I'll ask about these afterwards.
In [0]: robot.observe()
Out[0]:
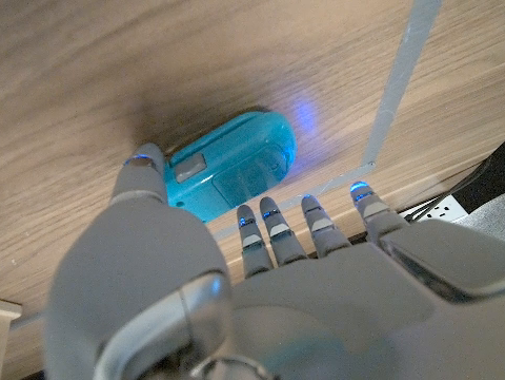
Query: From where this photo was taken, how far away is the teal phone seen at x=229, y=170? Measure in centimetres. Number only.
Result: 13.5
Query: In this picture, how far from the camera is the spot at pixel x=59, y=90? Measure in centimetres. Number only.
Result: 9.9
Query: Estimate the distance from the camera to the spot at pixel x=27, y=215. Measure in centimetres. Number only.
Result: 14.3
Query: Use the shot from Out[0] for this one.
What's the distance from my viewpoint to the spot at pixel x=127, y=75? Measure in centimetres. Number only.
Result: 10.5
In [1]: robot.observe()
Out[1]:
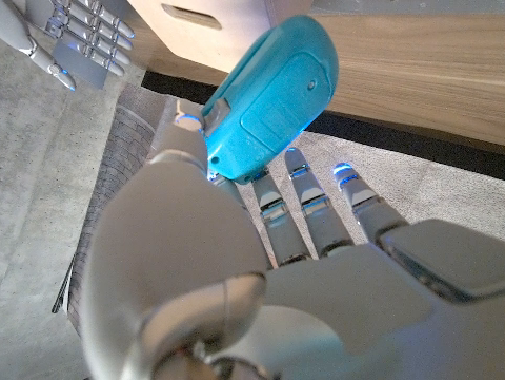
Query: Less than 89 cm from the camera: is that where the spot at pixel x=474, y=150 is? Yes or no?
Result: yes
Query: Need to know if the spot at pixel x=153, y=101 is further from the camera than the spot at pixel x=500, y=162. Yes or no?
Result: yes
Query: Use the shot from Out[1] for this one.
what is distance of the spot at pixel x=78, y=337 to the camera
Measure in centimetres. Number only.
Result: 108.9
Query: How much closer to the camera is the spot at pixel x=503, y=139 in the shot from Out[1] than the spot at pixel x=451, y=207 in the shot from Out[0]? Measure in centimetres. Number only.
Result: 6.3
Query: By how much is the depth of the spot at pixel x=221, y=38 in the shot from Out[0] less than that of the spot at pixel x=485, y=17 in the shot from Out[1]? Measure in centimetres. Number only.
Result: 11.0
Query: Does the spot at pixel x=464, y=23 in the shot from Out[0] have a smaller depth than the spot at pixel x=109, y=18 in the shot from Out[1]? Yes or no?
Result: yes
